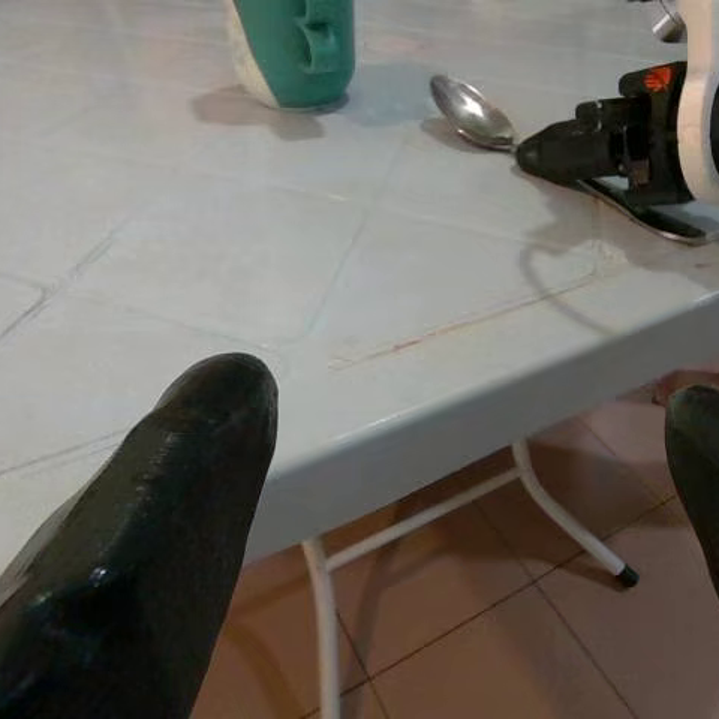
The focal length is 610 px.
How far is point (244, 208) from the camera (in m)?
0.290
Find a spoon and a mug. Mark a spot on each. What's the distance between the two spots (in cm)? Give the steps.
Spoon: pixel (471, 110), depth ≈ 35.3 cm
Mug: pixel (297, 53), depth ≈ 34.6 cm
Gap in the image plane ≈ 10.4 cm
Depth gap = 35.3 − 34.6 = 0.7 cm
Total distance = √(gap in the image plane² + depth gap²) = √(10.4² + 0.7²) = 10.4 cm
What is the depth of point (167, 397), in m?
0.083
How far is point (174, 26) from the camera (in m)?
0.549
